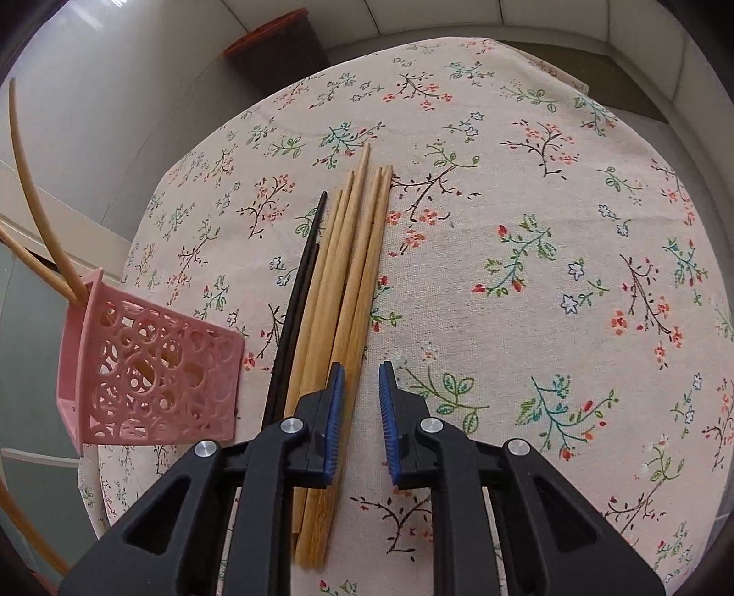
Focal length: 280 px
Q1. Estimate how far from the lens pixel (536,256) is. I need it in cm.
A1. 11.7 centimetres

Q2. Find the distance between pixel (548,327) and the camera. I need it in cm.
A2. 10.6 centimetres

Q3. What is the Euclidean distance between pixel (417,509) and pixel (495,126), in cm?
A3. 22.4 centimetres

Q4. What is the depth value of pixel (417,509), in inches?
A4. 4.0 inches

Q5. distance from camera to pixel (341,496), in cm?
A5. 11.5 centimetres

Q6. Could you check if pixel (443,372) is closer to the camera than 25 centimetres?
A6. yes

